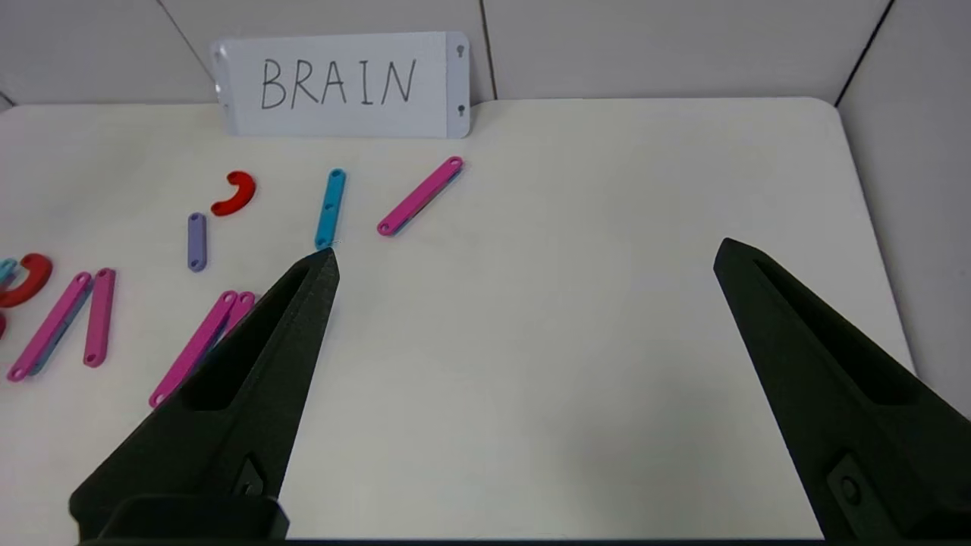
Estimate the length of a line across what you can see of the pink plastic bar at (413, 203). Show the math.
Real size: about 12.7 cm
Edge pixels: (381, 234), (461, 158)
Size in pixels = sqrt((461 - 381)^2 + (234 - 158)^2) = 110 px
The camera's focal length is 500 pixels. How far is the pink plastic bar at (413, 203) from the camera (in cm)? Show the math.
Depth = focal length * real size / size in pixels = 500 * 12.7 / 110 = 57.7 cm
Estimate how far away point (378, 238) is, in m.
0.535
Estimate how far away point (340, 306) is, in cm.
49.4
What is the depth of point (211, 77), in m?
0.684
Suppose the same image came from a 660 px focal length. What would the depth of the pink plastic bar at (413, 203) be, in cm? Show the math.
Depth = focal length * real size / size in pixels = 660 * 12.7 / 110 = 76.2 cm
